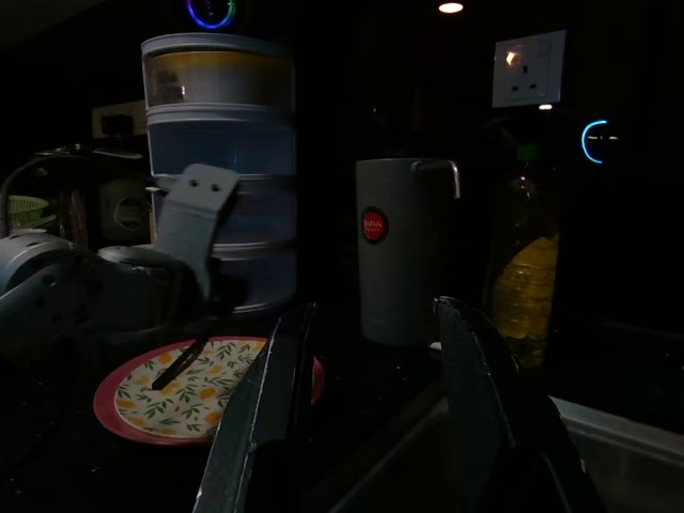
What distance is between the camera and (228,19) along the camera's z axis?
0.656 m

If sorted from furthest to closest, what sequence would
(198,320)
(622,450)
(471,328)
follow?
1. (622,450)
2. (198,320)
3. (471,328)

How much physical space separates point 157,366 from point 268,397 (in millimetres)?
465

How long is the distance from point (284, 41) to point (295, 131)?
142mm

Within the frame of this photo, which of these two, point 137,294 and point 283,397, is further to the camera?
point 137,294

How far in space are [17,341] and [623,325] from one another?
1.885 feet

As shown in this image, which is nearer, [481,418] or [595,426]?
[481,418]

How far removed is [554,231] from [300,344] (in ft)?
1.539

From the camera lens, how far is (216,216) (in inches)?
12.76

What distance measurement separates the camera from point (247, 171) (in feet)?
2.185

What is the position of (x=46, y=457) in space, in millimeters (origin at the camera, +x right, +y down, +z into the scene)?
(-232, 167, 338)

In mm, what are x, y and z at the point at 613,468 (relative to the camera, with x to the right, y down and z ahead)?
(264, 214, 412)

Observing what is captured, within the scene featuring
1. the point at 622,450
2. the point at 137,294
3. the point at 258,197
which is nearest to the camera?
the point at 137,294

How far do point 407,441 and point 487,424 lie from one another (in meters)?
0.390

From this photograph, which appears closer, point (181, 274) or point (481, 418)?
point (481, 418)

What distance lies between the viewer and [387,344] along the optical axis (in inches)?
21.76

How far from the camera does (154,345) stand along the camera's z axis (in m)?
0.552

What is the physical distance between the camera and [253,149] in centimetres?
66.2

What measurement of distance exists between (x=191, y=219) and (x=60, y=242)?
0.300 ft

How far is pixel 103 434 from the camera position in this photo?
367mm

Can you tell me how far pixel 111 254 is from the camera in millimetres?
284

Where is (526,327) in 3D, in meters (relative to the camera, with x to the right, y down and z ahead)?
(0.220, 0.095, 0.508)

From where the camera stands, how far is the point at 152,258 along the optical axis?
0.305 metres
